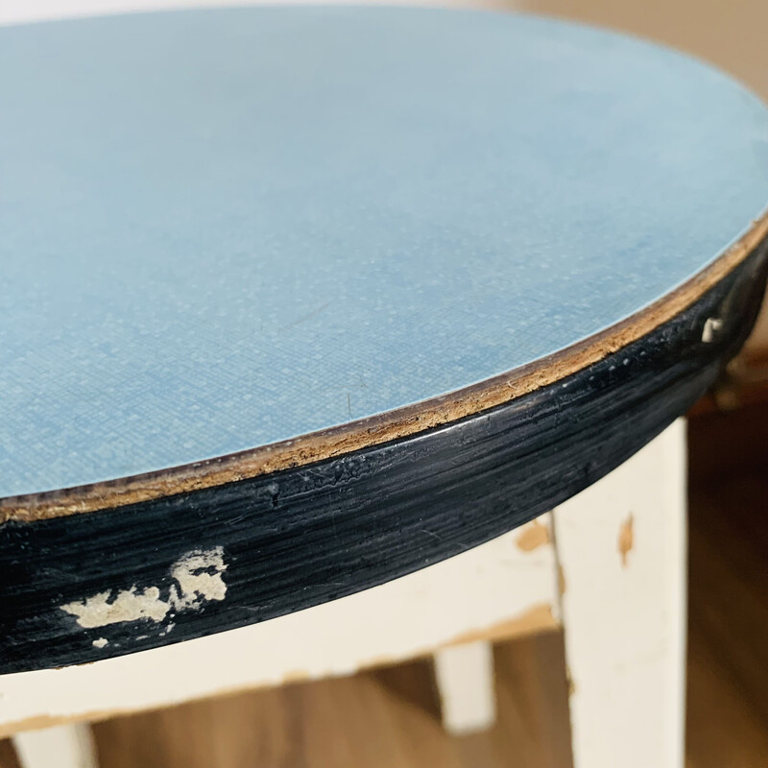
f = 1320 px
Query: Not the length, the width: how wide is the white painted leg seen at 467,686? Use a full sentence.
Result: From the image, the width of the white painted leg seen at 467,686 is estimated at 40 millimeters.
